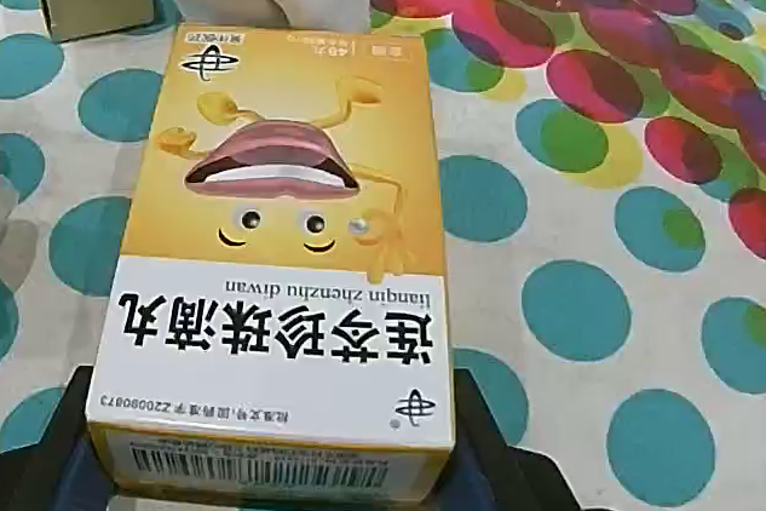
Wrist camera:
Q: 30 millimetres: is the yellow medicine box wider than that? Answer in JSON.
A: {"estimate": true}
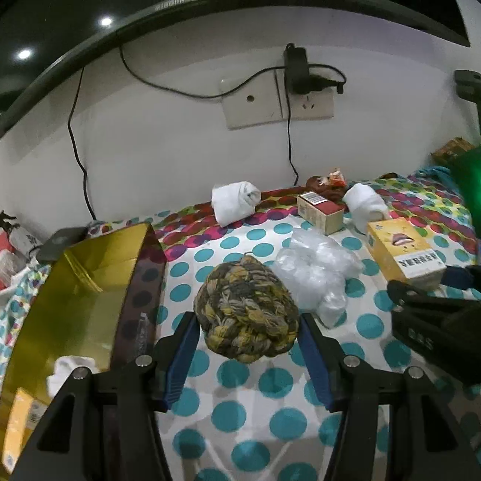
Q: 100 millimetres: is the white cloth at column 235, row 201 wider than that? Answer in JSON.
A: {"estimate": false}
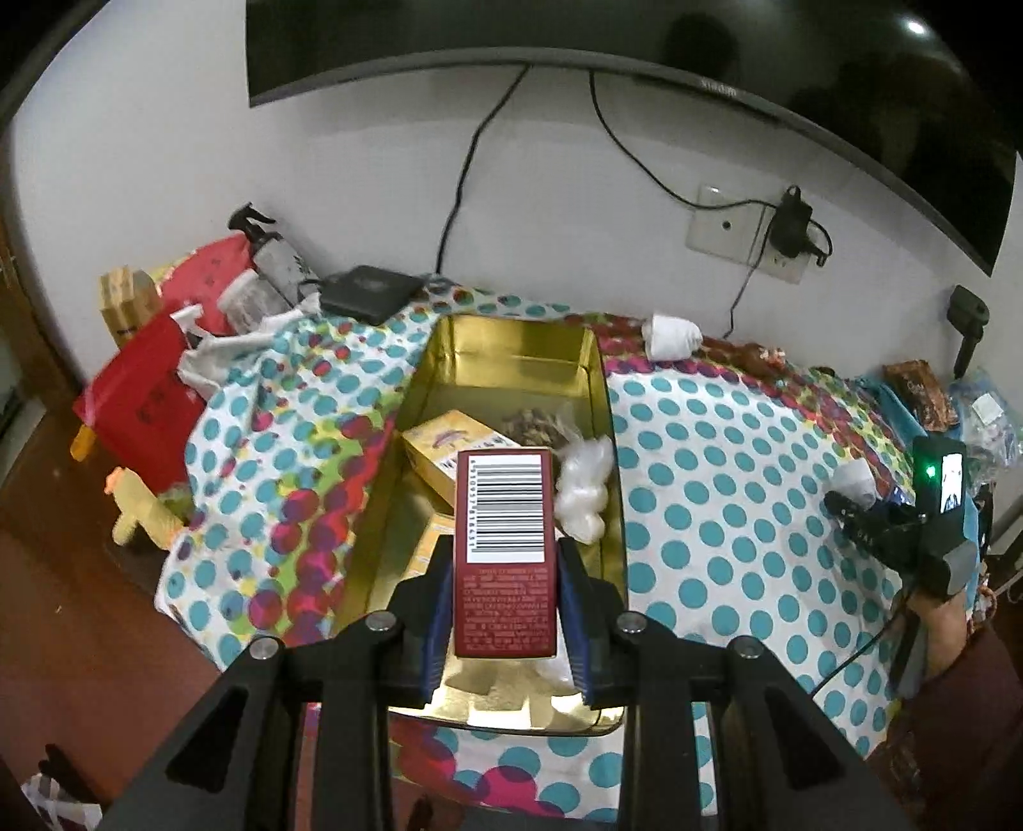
Q: 11 millimetres: is the dark red box at column 506, row 555 wider than that? Answer in JSON.
A: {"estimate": true}
